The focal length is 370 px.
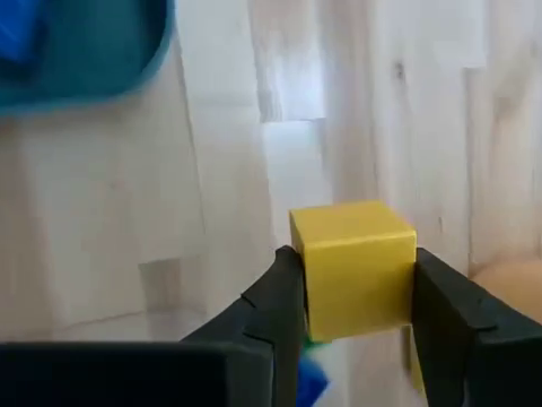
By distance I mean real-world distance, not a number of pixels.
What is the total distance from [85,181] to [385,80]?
205mm

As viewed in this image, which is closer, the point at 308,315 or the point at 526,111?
the point at 308,315

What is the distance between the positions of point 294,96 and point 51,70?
139 mm

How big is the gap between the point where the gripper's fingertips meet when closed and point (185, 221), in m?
0.15

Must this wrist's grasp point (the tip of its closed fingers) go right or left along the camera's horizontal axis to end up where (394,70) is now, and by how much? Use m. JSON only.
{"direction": "right", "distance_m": 0.065}

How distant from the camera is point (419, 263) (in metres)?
0.09

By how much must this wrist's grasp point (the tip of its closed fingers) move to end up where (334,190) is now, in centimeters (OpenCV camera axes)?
(2.3, -2.8, 14.7)

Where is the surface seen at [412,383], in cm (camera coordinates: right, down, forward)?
(11.7, 14.9, 28.8)

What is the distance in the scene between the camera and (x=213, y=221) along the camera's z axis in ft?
0.80

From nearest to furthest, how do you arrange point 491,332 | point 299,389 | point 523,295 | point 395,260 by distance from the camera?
point 491,332
point 395,260
point 523,295
point 299,389

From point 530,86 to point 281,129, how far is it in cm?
20.4

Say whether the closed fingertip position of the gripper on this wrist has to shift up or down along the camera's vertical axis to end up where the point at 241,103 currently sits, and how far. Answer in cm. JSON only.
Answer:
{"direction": "up", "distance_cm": 8.3}

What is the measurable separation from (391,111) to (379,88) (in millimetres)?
18

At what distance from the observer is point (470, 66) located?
0.26 meters

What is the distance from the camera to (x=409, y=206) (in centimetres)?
26.5

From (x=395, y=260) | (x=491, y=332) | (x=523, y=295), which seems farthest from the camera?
(x=523, y=295)

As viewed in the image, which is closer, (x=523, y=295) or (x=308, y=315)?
(x=308, y=315)

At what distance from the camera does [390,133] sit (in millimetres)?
254

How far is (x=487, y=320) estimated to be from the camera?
0.06m

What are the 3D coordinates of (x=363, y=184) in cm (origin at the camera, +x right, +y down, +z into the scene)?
(6.6, -1.3, 25.6)

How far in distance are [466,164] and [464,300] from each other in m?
0.23

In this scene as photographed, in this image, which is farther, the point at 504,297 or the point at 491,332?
the point at 504,297

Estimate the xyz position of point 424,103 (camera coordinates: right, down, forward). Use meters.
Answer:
(0.111, -0.073, 0.255)

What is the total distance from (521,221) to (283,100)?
22.0cm

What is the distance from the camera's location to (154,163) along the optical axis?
0.765ft

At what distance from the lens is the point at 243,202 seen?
24.5 centimetres

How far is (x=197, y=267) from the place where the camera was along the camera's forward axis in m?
0.25
